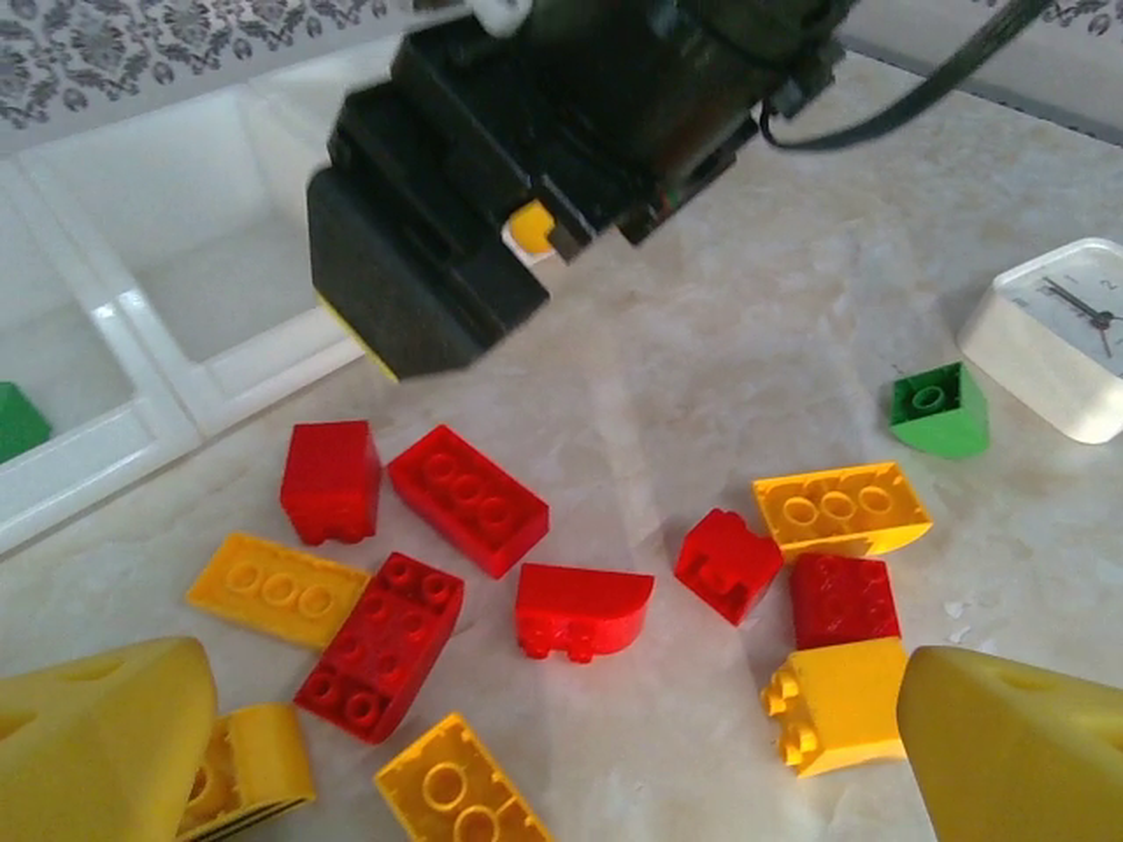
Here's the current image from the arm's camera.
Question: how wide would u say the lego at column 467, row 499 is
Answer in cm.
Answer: 3.5 centimeters

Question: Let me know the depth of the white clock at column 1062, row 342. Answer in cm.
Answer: 30.6 centimeters

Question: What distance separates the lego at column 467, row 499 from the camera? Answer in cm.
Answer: 28.5 centimeters

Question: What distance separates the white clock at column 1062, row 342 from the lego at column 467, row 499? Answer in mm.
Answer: 273 millimeters

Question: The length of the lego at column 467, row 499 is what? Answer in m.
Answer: 0.067 meters

